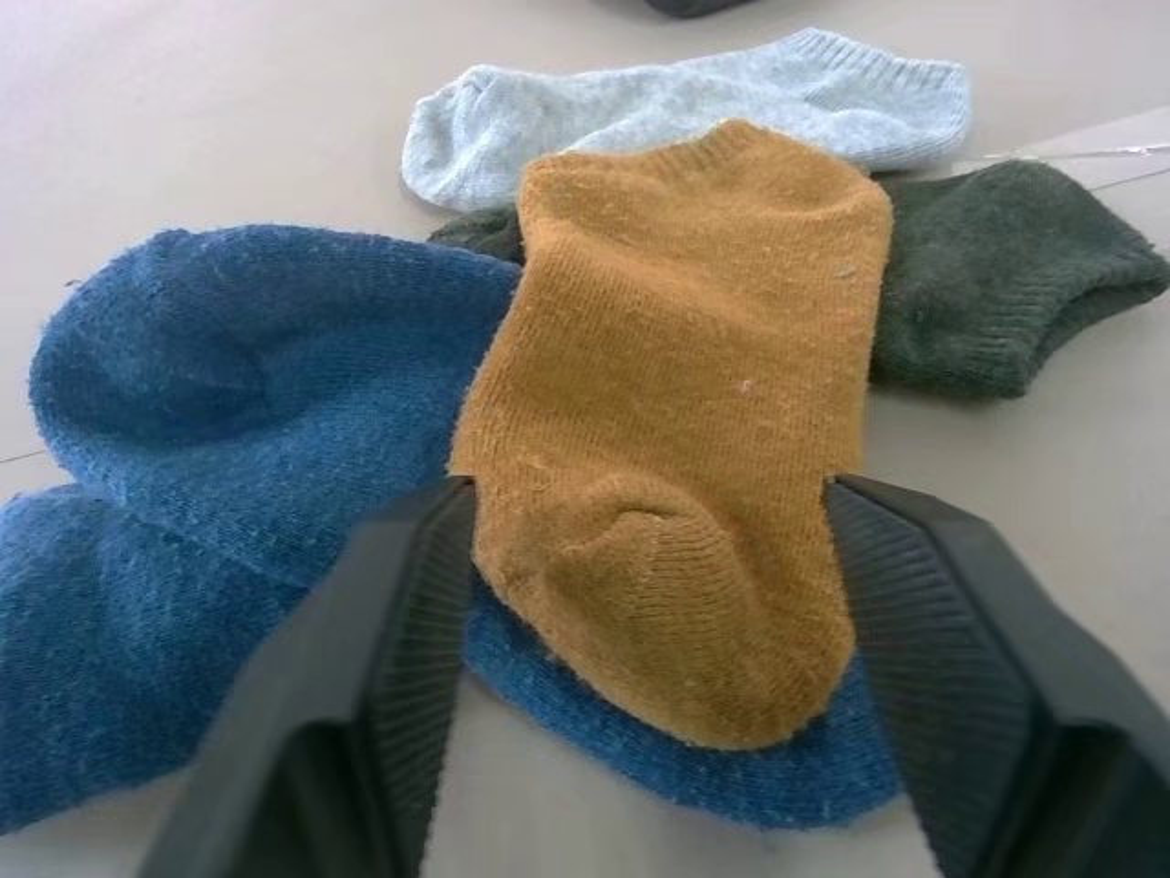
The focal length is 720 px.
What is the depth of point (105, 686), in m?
0.117
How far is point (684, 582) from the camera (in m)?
0.108
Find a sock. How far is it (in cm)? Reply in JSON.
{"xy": [867, 105], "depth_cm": 23.5}
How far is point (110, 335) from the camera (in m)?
0.129
